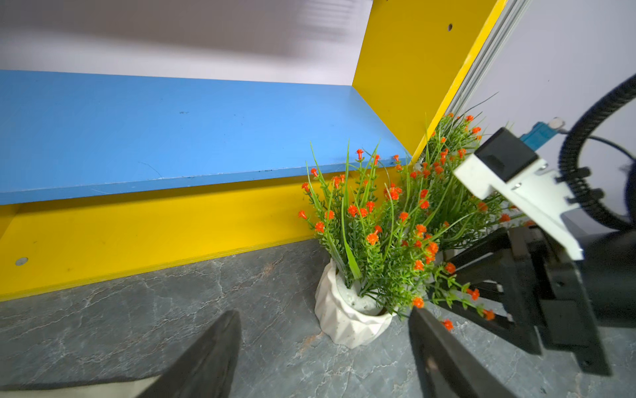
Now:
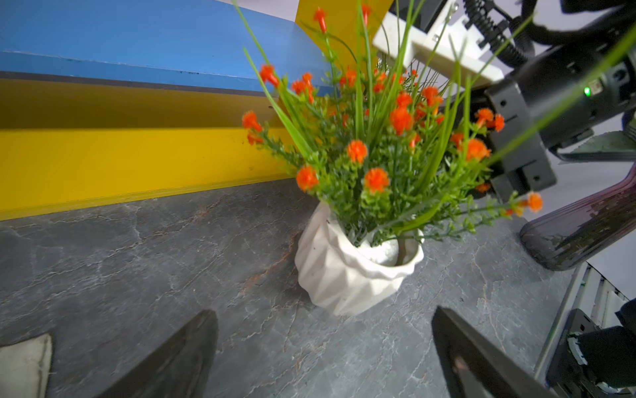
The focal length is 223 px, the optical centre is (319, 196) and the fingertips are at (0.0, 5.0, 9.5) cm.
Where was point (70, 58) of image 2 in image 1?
[188, 176]
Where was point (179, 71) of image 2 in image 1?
[258, 171]
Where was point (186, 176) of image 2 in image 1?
[257, 234]
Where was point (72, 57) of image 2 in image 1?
[190, 175]
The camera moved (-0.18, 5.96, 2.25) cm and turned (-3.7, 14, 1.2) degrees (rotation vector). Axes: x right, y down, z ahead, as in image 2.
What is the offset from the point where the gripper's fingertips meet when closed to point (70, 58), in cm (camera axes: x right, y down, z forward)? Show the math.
Same point in image 1: (188, 176)
Lens distortion: small
With the camera's turn undone = (188, 176) rotated by (3.7, -14, -1.2) degrees = (98, 160)
Parallax in y = 160 - 58 = 102 px
Pixels from centre = 160 - 196 = -36 px
Depth = (focal length × move down - pixels from centre × move ahead) / parallax = (223 × 5.96 - (-36) × 2.25) / 102 = (1329.08 - (-81)) / 102 = 1410.08 / 102 = 13.8 cm
Right of the camera ≈ -15.5 cm
Down from the camera ≈ -8.0 cm
Offset = (right, down, depth) - fingertips = (-15.5, -8.0, 13.8) - (0.0, 5.0, 9.5) = (-15.5, -13.0, 4.3) cm
Would the fingertips close on that exact spot? no
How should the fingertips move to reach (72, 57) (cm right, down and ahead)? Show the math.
Same point in image 1: (190, 175)
Lens distortion: small
With the camera's turn undone = (190, 175) rotated by (3.7, -14, -1.2) degrees = (101, 158)
Parallax in y = 158 - 57 = 101 px
Pixels from centre = 158 - 196 = -38 px
Depth = (focal length × move down - pixels from centre × move ahead) / parallax = (223 × 5.96 - (-38) × 2.25) / 101 = (1329.08 - (-85.5)) / 101 = 1414.58 / 101 = 14.0 cm
Right of the camera ≈ -15.6 cm
Down from the camera ≈ -8.1 cm
Offset = (right, down, depth) - fingertips = (-15.6, -8.1, 14.0) - (0.0, 5.0, 9.5) = (-15.6, -13.1, 4.5) cm
Would the fingertips close on that exact spot? no
